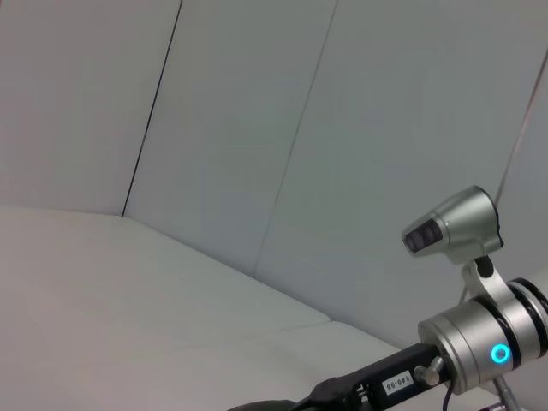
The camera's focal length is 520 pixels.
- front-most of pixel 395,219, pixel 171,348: pixel 171,348
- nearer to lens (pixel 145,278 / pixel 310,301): pixel 145,278
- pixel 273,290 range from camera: 98 centimetres
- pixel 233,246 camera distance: 107 centimetres
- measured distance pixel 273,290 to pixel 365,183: 26 centimetres
